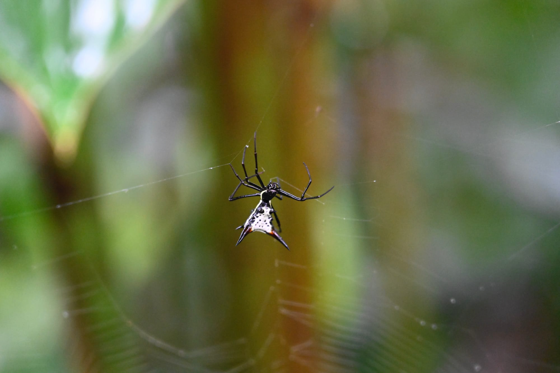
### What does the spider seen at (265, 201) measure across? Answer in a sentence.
It's about 0.7 inches across.

